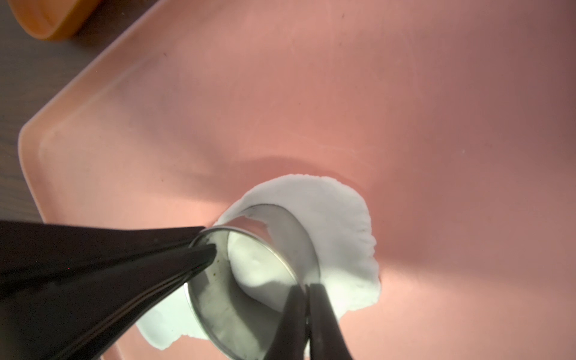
The estimated distance from the surface at (303, 320) to the surface at (124, 288) is 2.6 inches.
The distance from the surface at (221, 17) to the surface at (164, 162) is 3.8 inches.
Out of the surface at (175, 219) and the surface at (303, 320), closest to the camera is the surface at (303, 320).
Between the surface at (175, 219) and the surface at (105, 286), the distance is 3.4 inches.
The range from the camera to the surface at (105, 286) is 2.7 inches.
